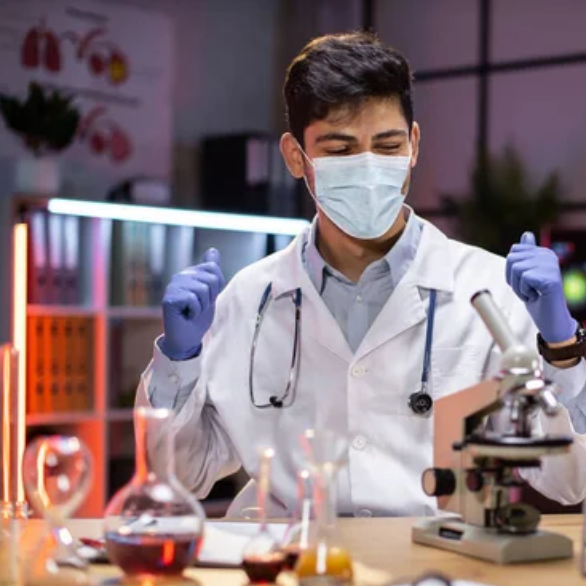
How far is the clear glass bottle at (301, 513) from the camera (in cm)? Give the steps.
Endpoints: (309, 473), (287, 568)
Real span ~ 11.3 cm
Apparent span = sqrt((309 - 287)**2 + (568 - 473)**2) = 98 px
Focal length ~ 1150 px
Distance from the camera = focal length * real span / apparent span = 1150 * 11.3 / 98 = 132.6 cm
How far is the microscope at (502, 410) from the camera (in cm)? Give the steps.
Endpoints: (486, 290), (441, 549)
Real span ~ 34.0 cm
Apparent span = sqrt((486 - 441)**2 + (549 - 290)**2) = 263 px
Distance from the camera = focal length * real span / apparent span = 1150 * 34.0 / 263 = 148.7 cm
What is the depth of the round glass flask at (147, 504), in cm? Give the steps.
Endpoints: (153, 407), (153, 579)
Real span ~ 19.3 cm
Apparent span = 579 - 407 = 172 px
Distance from the camera = focal length * real span / apparent span = 1150 * 19.3 / 172 = 129.0 cm
